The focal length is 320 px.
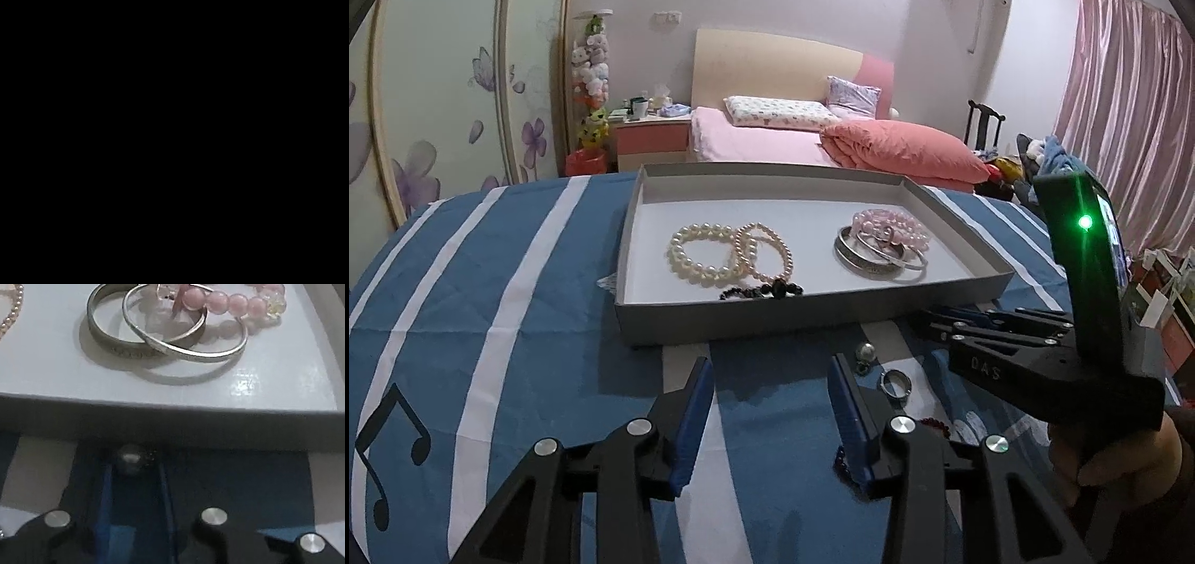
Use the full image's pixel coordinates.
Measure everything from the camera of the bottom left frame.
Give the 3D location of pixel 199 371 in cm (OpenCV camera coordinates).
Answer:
(1.4, -2.6, 15.8)

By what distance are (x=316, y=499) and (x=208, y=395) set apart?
6.9 centimetres

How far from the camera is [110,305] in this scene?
0.18 m

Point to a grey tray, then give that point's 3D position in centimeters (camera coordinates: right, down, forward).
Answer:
(115, 422), at (-2.0, 0.0, 11.4)

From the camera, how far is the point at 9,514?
0.12 meters

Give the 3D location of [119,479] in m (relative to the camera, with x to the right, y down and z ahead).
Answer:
(-0.021, 0.022, 0.127)

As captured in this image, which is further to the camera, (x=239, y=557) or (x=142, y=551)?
(x=142, y=551)

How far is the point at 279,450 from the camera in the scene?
134 mm

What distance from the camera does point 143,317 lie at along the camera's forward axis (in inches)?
6.91

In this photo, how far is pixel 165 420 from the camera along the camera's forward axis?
11.1cm

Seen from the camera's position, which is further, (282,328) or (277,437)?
(282,328)

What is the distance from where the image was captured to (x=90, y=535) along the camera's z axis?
7.6 cm

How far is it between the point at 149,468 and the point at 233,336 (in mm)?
89

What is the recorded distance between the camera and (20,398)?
0.10 m

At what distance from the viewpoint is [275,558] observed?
0.07m

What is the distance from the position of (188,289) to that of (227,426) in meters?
0.09

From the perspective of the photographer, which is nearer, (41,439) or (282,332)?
(41,439)

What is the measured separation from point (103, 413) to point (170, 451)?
0.03 meters
